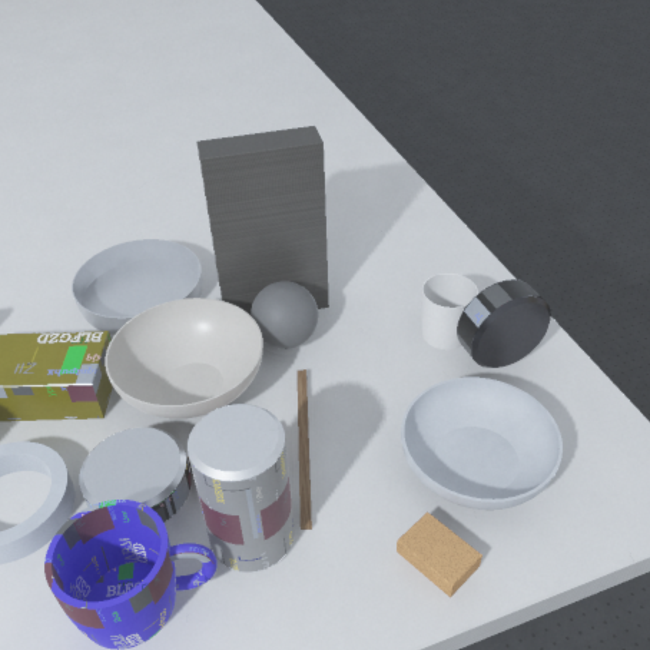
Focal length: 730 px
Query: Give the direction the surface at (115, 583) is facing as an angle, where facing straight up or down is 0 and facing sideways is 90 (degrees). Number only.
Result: 0
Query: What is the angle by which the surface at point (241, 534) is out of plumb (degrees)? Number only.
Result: 0
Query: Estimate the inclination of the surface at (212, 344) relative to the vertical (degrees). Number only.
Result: 54
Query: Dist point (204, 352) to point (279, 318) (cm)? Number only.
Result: 9
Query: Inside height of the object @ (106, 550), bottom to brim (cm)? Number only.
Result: 7
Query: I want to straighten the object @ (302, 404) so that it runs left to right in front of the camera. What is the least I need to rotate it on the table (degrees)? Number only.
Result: 87
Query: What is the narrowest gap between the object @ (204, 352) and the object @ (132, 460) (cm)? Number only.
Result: 1
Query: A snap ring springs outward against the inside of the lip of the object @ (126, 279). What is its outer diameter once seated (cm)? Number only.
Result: 13
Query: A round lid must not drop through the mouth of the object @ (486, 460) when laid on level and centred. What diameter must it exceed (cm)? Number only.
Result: 12
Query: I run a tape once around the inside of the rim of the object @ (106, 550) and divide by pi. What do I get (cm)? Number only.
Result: 7
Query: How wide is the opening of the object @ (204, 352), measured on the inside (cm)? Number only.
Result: 14
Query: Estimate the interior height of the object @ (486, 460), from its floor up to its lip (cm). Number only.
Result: 3
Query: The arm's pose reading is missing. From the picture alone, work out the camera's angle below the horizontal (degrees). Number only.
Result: 42
